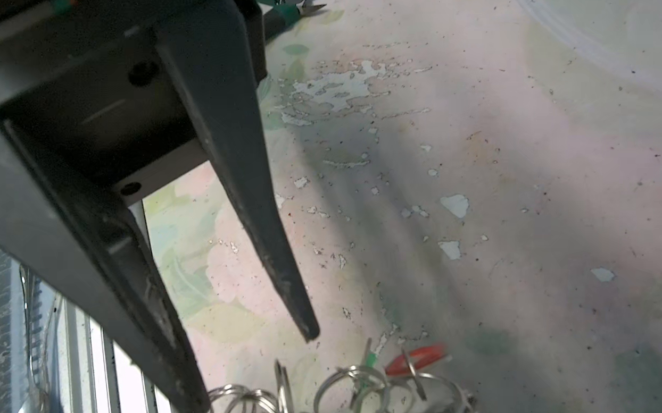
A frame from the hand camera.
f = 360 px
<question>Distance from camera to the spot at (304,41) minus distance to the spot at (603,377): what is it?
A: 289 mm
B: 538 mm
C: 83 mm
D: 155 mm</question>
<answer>D</answer>
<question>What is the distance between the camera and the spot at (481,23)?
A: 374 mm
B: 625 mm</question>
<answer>A</answer>
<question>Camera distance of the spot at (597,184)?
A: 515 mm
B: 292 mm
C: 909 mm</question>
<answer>B</answer>
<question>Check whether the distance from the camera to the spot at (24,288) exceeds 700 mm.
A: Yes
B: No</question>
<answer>B</answer>
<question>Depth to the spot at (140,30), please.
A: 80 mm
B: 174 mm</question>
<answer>A</answer>
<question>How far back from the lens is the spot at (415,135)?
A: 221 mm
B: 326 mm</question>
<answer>B</answer>
